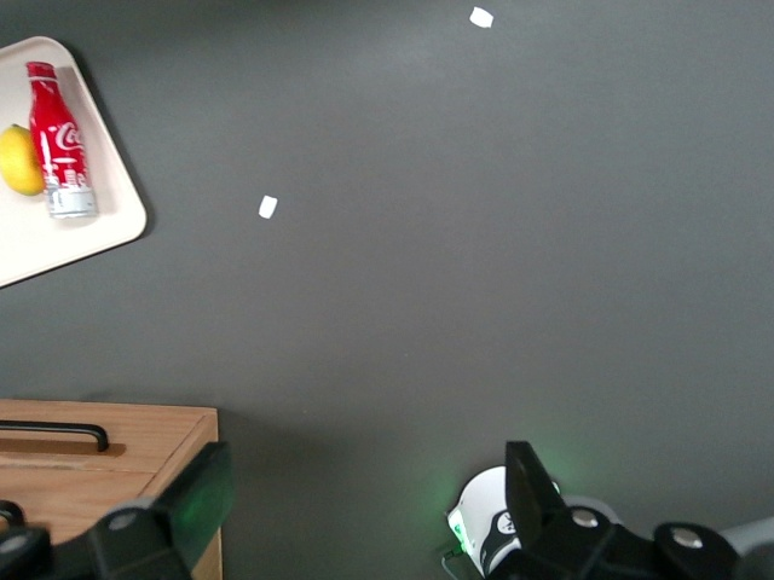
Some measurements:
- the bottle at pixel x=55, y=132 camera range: 574 millimeters
